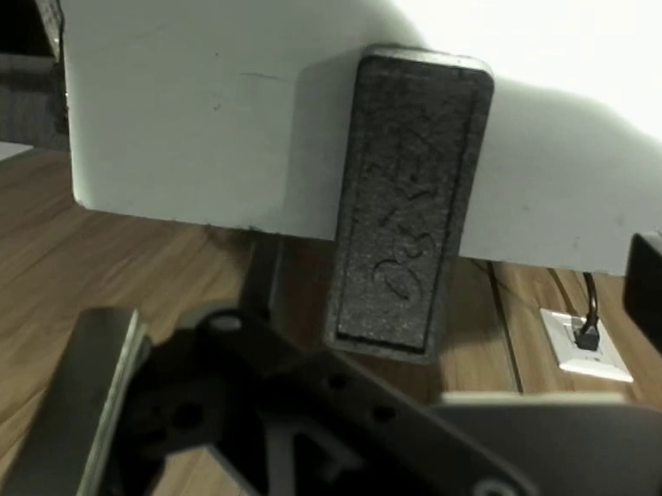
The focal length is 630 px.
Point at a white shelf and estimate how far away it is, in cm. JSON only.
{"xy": [183, 106], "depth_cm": 27.9}
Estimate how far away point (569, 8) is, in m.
0.25
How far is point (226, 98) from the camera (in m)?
0.28
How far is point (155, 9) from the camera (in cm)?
26.9
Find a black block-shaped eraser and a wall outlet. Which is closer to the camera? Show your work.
Black block-shaped eraser: pixel (410, 201), depth ~ 23.7 cm
Wall outlet: pixel (585, 347), depth ~ 81.4 cm
Comparison: 23.7 < 81.4
Answer: black block-shaped eraser
